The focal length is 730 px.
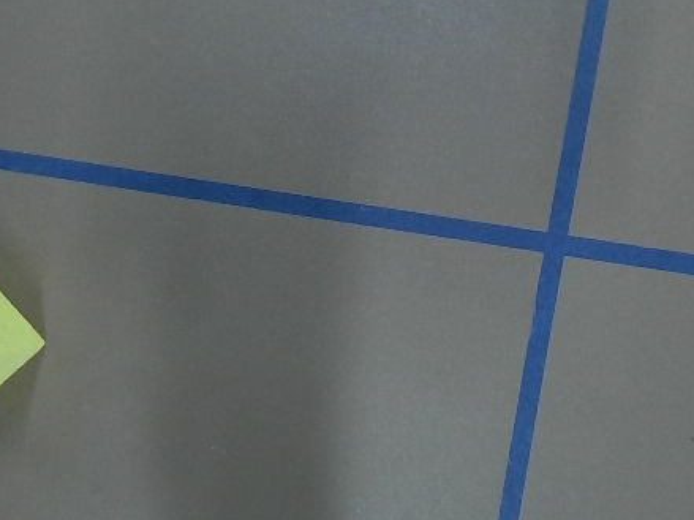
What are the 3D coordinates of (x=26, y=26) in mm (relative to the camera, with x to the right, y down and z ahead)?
(-157, -114, 366)

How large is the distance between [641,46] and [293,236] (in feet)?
0.620

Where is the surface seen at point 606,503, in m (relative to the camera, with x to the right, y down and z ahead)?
(0.128, 0.120, 0.350)

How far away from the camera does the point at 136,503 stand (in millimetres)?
365

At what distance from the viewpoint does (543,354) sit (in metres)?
0.352

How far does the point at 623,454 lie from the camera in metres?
0.350

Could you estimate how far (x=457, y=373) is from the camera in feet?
1.163

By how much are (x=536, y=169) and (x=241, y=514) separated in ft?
0.736

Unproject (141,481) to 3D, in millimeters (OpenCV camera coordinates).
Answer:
(-103, 112, 365)

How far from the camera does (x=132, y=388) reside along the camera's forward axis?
36.5 centimetres

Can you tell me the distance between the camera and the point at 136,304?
36.4cm

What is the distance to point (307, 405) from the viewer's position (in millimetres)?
359

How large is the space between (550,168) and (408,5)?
10.4cm

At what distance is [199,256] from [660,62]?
0.240 metres

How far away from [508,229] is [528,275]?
24mm

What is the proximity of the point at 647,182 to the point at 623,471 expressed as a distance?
141mm

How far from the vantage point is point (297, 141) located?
35.8cm

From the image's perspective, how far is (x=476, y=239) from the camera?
353mm
